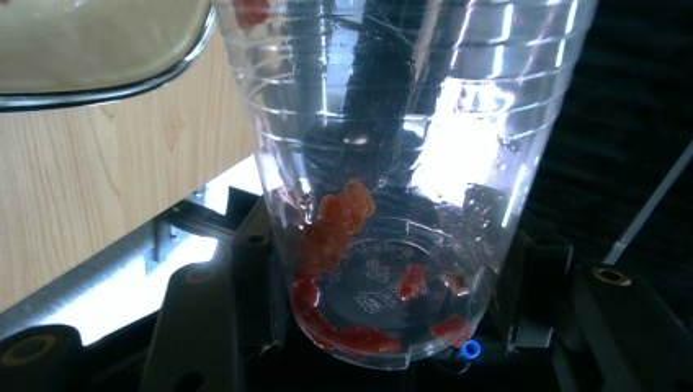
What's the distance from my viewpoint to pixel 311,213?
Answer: approximately 2.7 in
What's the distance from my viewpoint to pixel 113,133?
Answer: approximately 10.2 in
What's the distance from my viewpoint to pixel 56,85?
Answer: approximately 3.3 in
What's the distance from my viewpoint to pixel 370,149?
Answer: approximately 2.4 in
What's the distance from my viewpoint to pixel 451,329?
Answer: approximately 3.0 in
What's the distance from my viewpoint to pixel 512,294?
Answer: approximately 3.1 in
